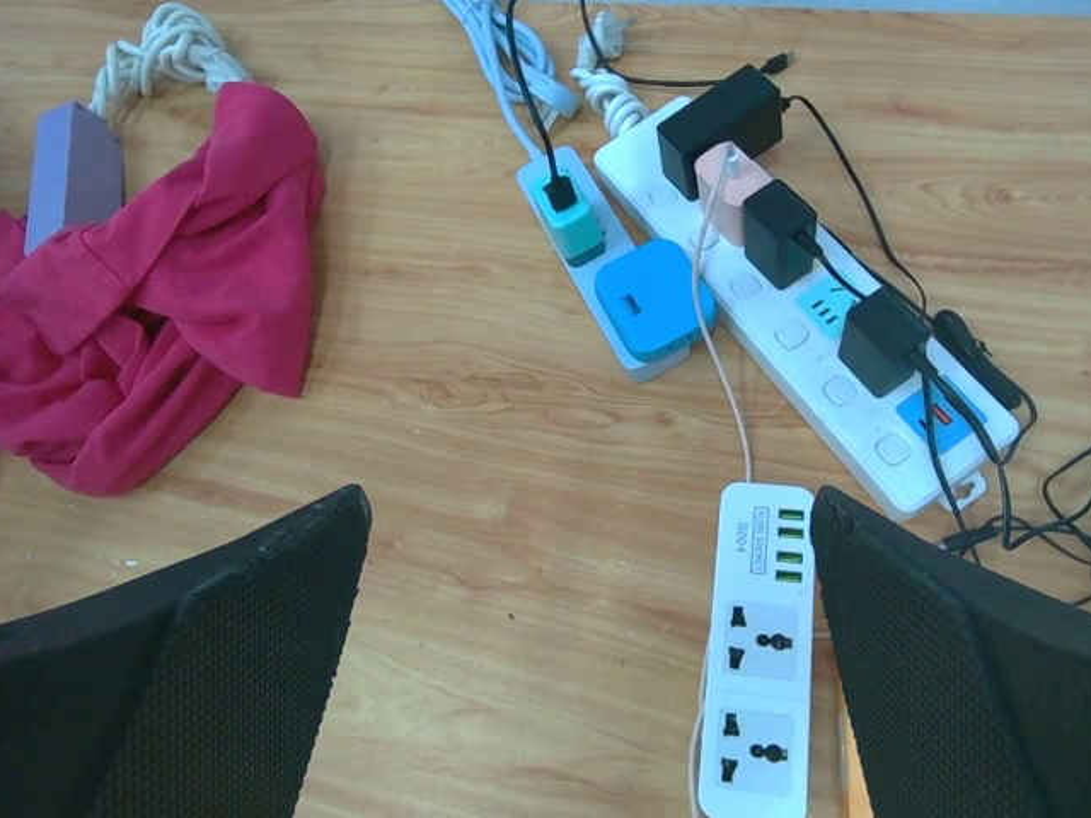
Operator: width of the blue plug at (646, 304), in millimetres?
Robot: 52 millimetres.
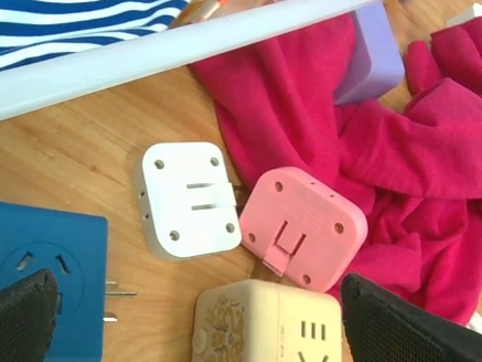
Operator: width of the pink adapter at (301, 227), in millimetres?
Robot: 65 millimetres.
